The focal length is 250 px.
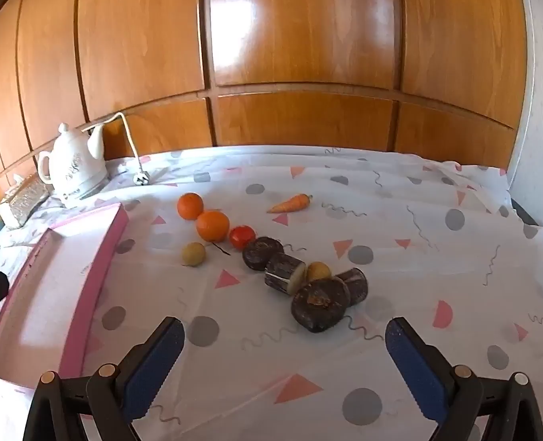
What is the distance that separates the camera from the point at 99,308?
0.206 metres

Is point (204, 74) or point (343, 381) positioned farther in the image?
point (204, 74)

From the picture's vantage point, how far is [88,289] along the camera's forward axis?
200mm

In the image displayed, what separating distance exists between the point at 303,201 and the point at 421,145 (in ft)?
1.125

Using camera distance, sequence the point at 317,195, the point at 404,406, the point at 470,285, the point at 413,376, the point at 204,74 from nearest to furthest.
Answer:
the point at 413,376 → the point at 404,406 → the point at 470,285 → the point at 317,195 → the point at 204,74

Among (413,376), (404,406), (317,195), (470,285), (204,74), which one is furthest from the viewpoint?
(204,74)

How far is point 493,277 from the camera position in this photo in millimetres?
207

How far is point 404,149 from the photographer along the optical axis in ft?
1.541

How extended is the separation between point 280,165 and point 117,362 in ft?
1.320

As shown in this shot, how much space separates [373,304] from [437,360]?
156 millimetres

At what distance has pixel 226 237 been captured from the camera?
0.302 meters

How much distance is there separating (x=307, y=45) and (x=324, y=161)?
242mm

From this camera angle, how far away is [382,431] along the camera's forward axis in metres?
0.108

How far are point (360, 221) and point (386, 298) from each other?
13.3cm

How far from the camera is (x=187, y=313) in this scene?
0.681 ft

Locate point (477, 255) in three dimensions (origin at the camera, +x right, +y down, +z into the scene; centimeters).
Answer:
(27.5, 4.0, 24.0)

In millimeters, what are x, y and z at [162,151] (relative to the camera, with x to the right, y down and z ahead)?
(-267, -172, 541)

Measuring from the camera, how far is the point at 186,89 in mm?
453

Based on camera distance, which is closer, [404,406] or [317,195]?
[404,406]

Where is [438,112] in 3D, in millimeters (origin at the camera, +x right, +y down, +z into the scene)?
(357, -249, 405)

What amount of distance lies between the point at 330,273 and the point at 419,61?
18.54 inches

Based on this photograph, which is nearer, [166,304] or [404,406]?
[404,406]

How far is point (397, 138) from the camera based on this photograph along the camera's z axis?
0.461 meters
